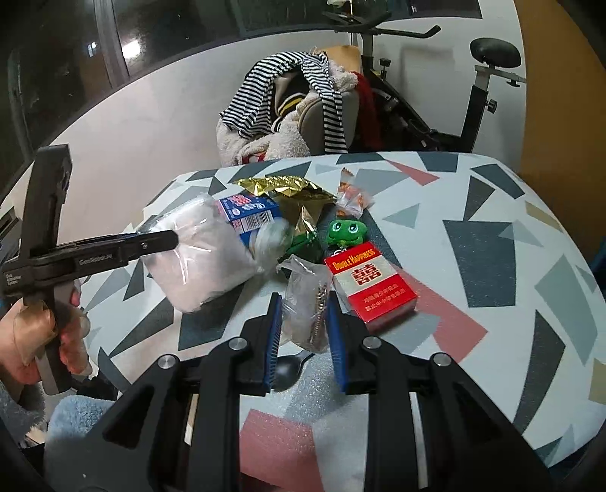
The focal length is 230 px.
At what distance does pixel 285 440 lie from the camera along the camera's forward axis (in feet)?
0.441

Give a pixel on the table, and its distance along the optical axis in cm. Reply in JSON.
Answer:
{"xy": [492, 234], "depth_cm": 23.4}

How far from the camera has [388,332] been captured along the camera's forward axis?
189 mm

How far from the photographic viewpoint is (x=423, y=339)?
0.173 meters

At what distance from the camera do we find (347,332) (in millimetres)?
90

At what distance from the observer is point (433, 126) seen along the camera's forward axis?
1.007m

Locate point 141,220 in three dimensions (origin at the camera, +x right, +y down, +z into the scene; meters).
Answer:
(-0.431, -0.059, 0.512)

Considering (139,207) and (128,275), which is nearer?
(128,275)

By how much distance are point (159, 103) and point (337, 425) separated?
4.170ft

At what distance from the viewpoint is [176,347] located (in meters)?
0.220

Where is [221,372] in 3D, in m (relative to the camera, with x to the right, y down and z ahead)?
(-0.026, 0.042, 0.063)

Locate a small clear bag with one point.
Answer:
[303,298]

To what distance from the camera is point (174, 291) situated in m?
0.205

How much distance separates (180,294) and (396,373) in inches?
8.26

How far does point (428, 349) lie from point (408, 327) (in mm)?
29

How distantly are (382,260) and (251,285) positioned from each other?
153 mm

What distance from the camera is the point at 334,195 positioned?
0.382 m

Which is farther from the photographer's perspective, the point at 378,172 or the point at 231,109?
the point at 231,109
